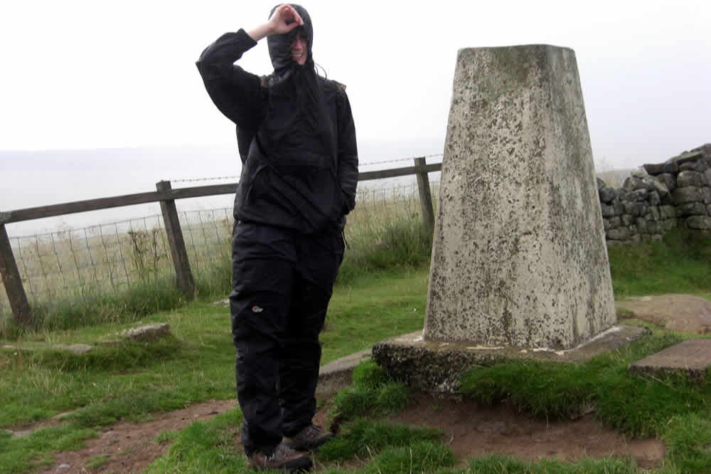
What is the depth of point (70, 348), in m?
7.188
